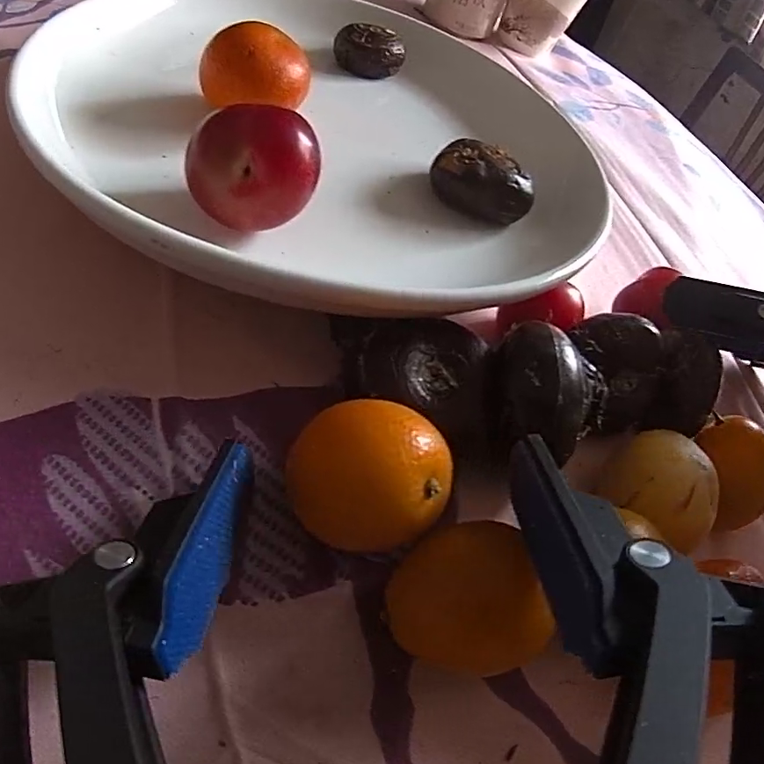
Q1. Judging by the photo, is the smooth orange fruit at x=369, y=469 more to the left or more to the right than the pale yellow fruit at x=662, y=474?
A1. left

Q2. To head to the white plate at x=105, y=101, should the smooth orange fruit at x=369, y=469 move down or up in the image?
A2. up

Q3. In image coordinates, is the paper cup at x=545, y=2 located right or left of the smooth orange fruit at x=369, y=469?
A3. right

